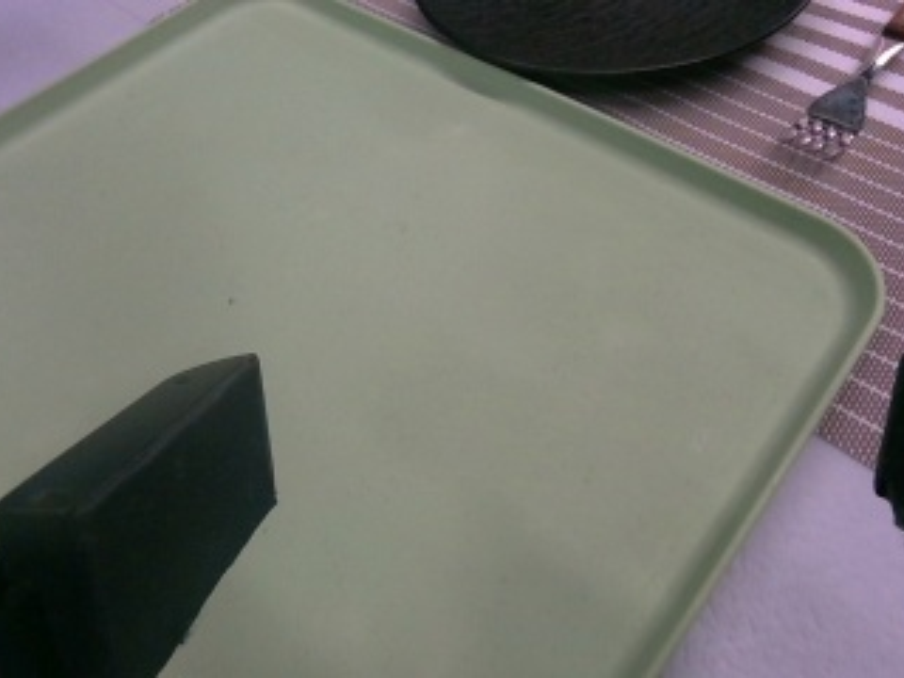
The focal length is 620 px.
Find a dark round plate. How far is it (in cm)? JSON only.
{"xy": [540, 35], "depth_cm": 29.8}
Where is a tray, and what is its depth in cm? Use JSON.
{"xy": [552, 320], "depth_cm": 22.3}
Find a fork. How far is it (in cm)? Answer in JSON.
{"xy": [823, 134], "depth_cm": 26.4}
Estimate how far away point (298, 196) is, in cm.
26.8
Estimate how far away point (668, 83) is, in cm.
28.8
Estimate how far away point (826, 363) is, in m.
0.202
